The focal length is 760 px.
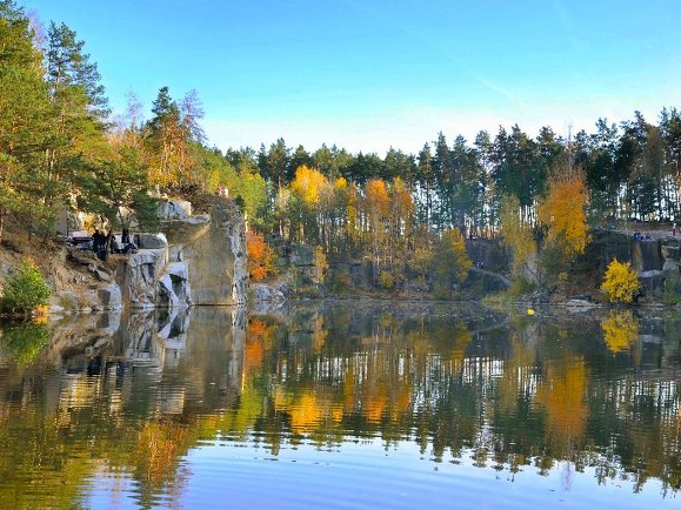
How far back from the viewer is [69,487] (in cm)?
927

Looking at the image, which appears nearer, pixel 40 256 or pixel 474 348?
pixel 474 348

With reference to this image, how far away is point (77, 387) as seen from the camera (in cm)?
1793

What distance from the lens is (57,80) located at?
5982 centimetres

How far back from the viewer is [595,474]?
9581 mm

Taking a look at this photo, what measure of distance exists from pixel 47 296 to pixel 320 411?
33.7 metres

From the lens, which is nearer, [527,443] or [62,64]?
[527,443]

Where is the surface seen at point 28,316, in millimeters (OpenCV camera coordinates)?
(-16147, 3312, 44227)

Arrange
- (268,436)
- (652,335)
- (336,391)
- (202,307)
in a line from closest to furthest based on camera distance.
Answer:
(268,436)
(336,391)
(652,335)
(202,307)

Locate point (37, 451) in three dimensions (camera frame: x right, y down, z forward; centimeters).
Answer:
(-398, 266, 1116)

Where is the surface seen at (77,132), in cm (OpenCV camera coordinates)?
(-1588, -759, 5116)

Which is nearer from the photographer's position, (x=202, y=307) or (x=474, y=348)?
(x=474, y=348)

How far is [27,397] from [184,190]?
56967 millimetres

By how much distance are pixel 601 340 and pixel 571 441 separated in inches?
867

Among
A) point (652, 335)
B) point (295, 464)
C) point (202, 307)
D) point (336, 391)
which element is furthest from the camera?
point (202, 307)

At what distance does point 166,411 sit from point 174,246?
53419mm

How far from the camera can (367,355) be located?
26436mm

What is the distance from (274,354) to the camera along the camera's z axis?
88.0ft

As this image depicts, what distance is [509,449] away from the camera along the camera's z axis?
37.2 feet

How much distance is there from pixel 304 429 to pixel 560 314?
50.1 meters

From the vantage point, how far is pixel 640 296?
73099 mm

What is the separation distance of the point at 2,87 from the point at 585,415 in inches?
1485

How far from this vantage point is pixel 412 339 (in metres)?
34.4
